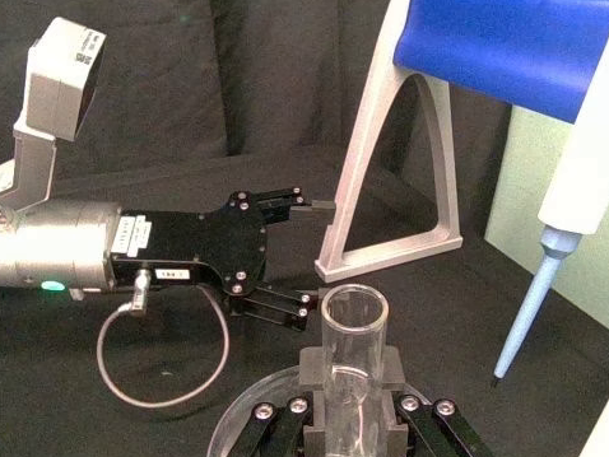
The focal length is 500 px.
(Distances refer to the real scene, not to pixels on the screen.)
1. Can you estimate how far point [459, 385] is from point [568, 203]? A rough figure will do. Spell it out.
twenty centimetres
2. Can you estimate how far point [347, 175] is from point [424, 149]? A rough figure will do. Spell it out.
forty-six centimetres
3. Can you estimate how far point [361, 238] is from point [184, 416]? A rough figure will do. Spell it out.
twenty-eight centimetres
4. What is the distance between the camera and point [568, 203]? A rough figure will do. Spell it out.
twenty-four centimetres
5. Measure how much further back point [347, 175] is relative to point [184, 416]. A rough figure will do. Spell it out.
ten centimetres
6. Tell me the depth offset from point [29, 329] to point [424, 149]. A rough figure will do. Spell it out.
forty-four centimetres
